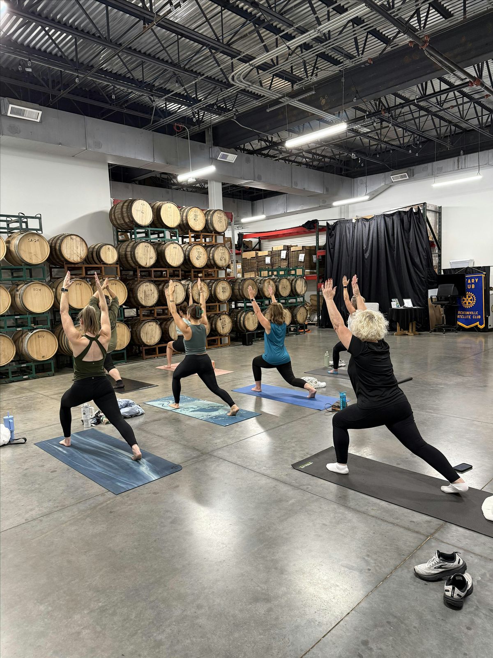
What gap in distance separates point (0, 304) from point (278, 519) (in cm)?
712

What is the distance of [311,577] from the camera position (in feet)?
8.28

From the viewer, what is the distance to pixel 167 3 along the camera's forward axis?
717cm

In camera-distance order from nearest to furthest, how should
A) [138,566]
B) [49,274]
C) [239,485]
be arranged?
[138,566]
[239,485]
[49,274]

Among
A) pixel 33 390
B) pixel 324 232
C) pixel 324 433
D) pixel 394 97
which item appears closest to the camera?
pixel 324 433

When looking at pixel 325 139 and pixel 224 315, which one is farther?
pixel 325 139

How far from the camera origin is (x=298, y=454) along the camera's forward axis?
14.5 feet

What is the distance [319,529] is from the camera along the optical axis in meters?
3.03

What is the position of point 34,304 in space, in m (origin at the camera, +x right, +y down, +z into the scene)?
(-4.11, -0.47, 8.53)

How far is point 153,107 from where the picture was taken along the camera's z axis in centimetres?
1138

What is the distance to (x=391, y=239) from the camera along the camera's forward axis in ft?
50.4

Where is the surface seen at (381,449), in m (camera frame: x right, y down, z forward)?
(1.37, 1.22, 4.46)

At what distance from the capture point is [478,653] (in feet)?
6.46

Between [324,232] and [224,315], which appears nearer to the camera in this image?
[224,315]

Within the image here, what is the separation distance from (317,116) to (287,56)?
204cm

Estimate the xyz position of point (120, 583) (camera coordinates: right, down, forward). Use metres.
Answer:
(-0.73, 1.47, 2.54)

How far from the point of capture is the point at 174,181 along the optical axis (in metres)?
16.7

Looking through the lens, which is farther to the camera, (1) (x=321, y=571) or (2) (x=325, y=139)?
(2) (x=325, y=139)

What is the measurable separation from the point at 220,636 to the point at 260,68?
9716 mm

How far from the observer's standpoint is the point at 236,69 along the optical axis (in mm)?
8438

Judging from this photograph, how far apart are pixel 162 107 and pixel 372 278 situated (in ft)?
29.7

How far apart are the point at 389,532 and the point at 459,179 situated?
13.6 m

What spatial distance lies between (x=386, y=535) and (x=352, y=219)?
14861mm
